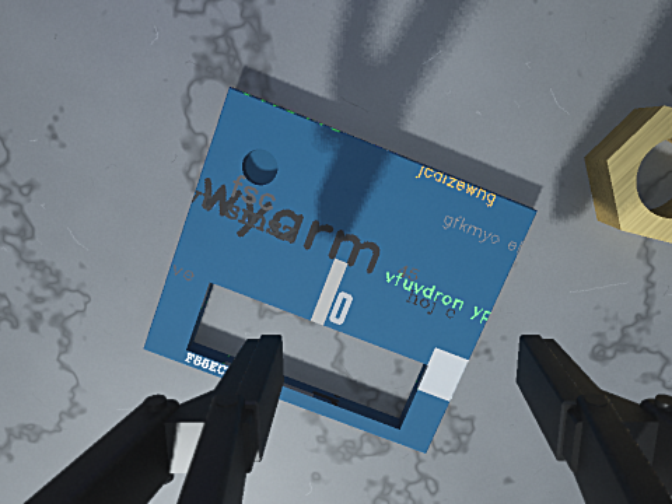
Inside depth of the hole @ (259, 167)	5 mm
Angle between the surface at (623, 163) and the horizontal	0 deg
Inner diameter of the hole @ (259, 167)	12 mm
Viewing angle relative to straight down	13 deg
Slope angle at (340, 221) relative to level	0 deg
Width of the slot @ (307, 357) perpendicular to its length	26 mm
